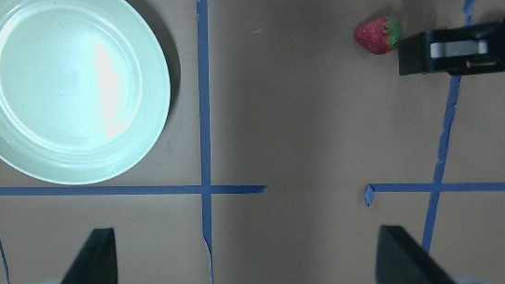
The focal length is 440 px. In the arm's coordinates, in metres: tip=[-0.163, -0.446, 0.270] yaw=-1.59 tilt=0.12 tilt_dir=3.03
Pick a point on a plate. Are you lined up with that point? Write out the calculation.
Plate: pixel (62, 77)
Going straight down, the gripper lands at: (235, 79)
Gap right in the image: about -0.163 m
Gap up in the image: about 0.006 m
Image right, in the arm's axes = (cos(yaw), sin(yaw)) = (cos(-1.59), sin(-1.59)) = (-0.019, -1.000)
Image up, in the arm's axes = (-sin(yaw), cos(yaw)) = (1.000, -0.019)
Move = gap right * image right + gap up * image up = -0.163 * (-0.019, -1.000) + 0.006 * (1.000, -0.019) = (0.009, 0.163) m
New position = tip + move = (-0.163, -0.446) + (0.009, 0.163) = (-0.154, -0.283) m
Length of the move = sqrt(0.009^2 + 0.163^2) = 0.163 m
Lined up (within 0.02 m)? 0.163 >= 0.02, so no
